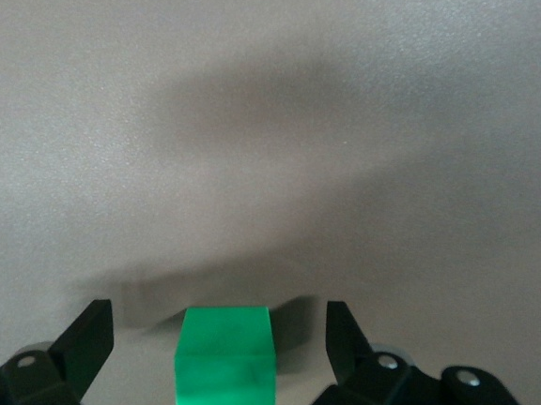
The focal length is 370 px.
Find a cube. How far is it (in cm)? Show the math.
Position in the image: (224, 354)
Edge pixels: (175, 357), (275, 357)
Apparent size = 275 - 175 = 100 px
Actual size ~ 3.4 cm
Distance = focal length * actual size / apparent size = 370 * 3.4 / 100 = 12.6 cm
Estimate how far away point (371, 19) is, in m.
0.137
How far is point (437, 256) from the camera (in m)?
0.151
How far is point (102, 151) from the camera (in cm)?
14.6
